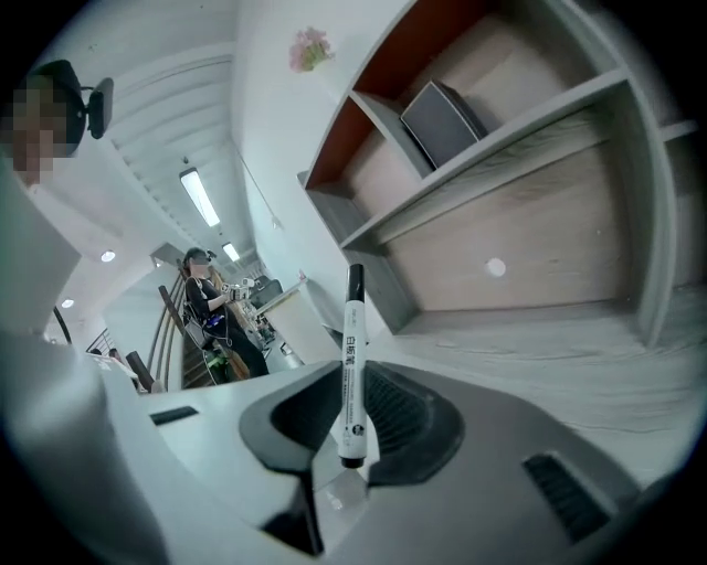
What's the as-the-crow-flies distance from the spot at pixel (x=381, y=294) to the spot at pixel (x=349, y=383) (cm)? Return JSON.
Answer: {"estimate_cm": 39.6}
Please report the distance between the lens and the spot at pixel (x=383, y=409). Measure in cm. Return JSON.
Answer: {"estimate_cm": 7.9}
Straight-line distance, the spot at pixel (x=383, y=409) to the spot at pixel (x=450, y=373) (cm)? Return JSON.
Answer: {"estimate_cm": 25.8}
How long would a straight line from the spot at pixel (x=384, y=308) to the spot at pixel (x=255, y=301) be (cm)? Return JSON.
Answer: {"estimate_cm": 205.5}
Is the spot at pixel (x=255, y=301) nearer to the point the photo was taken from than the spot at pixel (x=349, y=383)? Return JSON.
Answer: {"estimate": false}
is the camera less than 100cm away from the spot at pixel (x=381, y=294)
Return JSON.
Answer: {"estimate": true}
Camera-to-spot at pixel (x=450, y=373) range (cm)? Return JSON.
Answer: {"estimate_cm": 26.1}
